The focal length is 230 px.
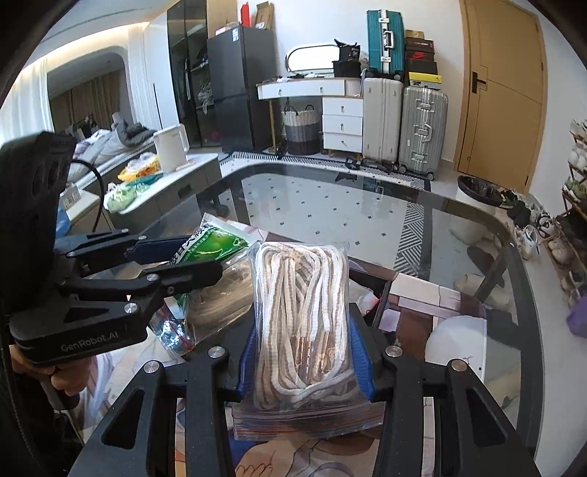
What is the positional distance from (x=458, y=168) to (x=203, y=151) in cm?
289.8

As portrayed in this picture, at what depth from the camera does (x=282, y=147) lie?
215.0 cm

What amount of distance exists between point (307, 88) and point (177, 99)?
6.132ft

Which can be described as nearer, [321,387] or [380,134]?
[321,387]

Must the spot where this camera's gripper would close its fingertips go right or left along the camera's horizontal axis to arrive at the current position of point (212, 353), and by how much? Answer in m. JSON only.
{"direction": "left", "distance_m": 0.037}

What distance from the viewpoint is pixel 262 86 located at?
163.4 cm

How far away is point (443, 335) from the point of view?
191 millimetres

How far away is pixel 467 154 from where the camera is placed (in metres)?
1.60

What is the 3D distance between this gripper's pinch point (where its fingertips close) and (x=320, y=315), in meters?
0.02

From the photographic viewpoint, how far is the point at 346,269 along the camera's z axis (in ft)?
0.41

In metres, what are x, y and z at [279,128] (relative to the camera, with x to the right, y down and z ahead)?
(-0.272, -1.329, 2.114)

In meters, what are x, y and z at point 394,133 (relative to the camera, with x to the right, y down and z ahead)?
(0.697, -0.937, 1.468)

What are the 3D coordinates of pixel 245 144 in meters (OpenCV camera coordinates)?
(-0.618, -1.156, 2.119)

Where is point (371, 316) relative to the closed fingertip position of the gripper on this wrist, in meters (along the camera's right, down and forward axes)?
(0.048, 0.009, 0.027)

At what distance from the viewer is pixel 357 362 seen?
0.281 ft

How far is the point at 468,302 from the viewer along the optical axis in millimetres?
217

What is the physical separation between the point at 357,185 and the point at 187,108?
2883mm

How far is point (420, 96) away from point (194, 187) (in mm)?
1590

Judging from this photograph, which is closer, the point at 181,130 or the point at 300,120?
the point at 181,130

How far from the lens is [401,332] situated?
20.1cm

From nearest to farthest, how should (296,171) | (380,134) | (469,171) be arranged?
(296,171)
(380,134)
(469,171)

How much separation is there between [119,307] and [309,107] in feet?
7.86

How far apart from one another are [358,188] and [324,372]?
1.394 ft

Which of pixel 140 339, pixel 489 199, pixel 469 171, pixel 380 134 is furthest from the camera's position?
pixel 469 171

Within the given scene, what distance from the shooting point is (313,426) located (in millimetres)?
92

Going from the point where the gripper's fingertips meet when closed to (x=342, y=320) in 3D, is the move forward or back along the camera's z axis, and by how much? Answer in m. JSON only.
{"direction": "back", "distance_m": 0.021}
